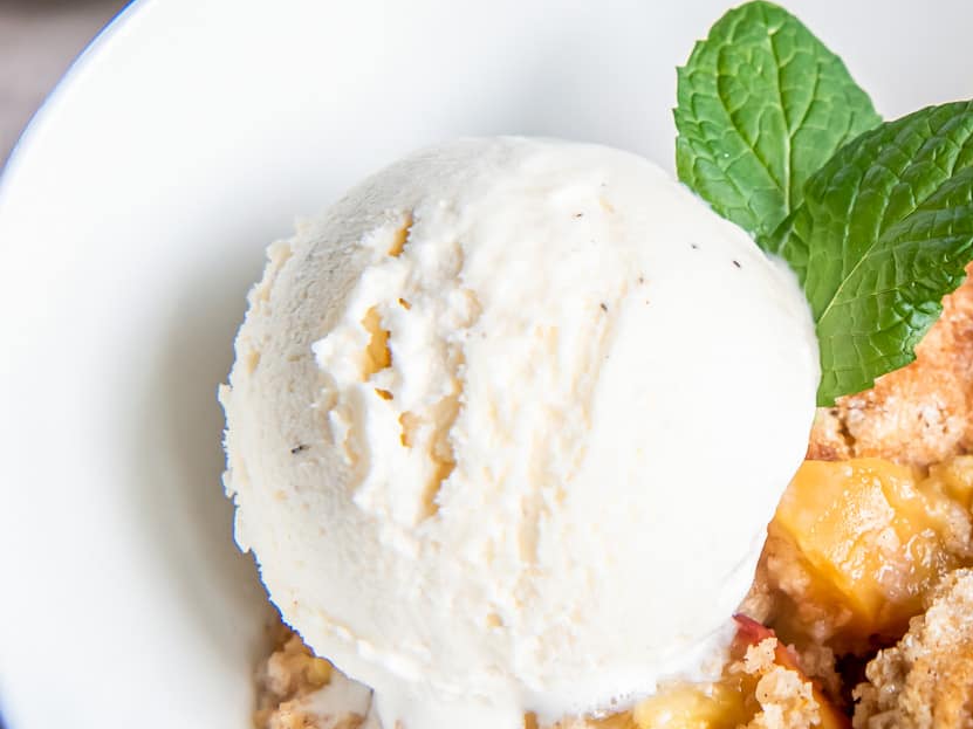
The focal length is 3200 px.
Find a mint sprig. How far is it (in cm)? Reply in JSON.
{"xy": [850, 184], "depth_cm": 34.7}
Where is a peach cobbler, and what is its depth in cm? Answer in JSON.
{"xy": [838, 605], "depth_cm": 33.5}
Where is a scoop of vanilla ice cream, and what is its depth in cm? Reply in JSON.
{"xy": [514, 441], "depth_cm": 32.1}
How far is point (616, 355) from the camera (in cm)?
32.1
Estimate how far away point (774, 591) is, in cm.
33.9
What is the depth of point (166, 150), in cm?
34.5
